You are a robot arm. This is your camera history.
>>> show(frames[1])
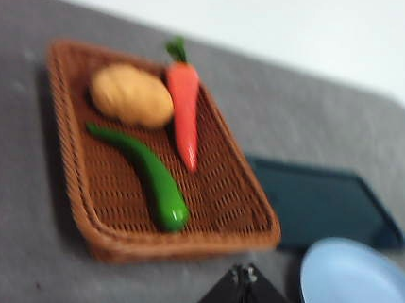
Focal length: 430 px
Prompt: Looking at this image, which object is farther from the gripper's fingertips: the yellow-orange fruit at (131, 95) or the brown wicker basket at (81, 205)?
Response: the yellow-orange fruit

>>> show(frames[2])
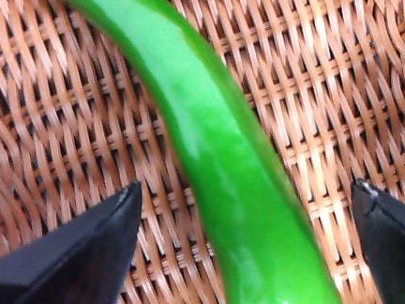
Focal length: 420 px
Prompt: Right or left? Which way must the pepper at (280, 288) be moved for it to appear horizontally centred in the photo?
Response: left

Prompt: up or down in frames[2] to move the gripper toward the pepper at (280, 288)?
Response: down

